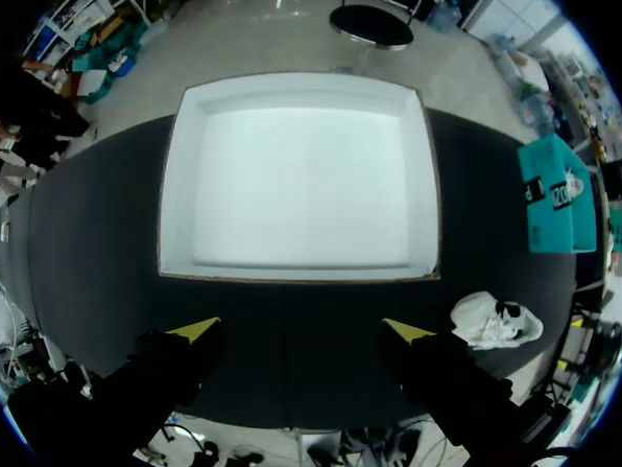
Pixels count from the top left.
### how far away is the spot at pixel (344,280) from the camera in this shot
255 mm

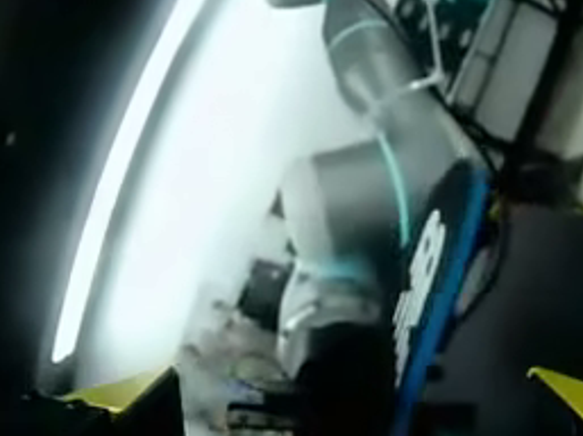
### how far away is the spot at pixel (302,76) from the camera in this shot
3126 mm

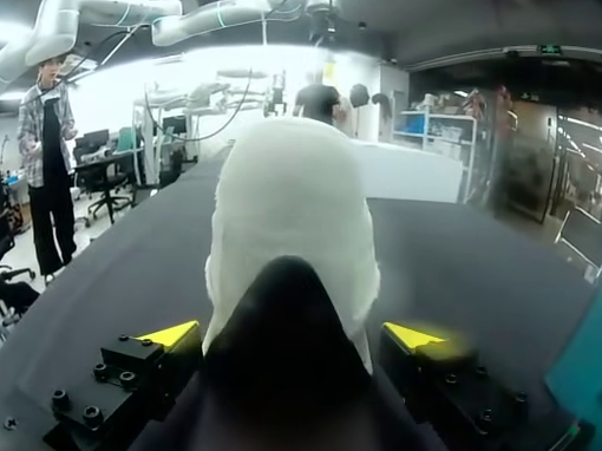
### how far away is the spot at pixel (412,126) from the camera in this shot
4114 mm

